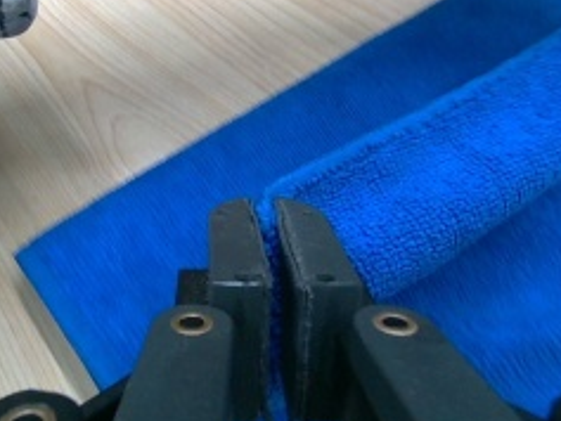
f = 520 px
Question: Tell me if the point at (x=360, y=292) is nearer to the camera than 5.3 in. Yes or no?
Answer: Yes.

Question: Tell me how far it is between the blue towel near (x=533, y=138) and the point at (x=360, y=292). Report lengths in inches.
Answer: Around 3.8 in.

Question: Out of the point at (x=363, y=53) and the blue towel near (x=533, y=138), which one is the farther away?
Answer: The point at (x=363, y=53).

Question: What is the Euclidean distance between the point at (x=363, y=53) and the point at (x=171, y=223), in inches?
Answer: Around 4.7 in.

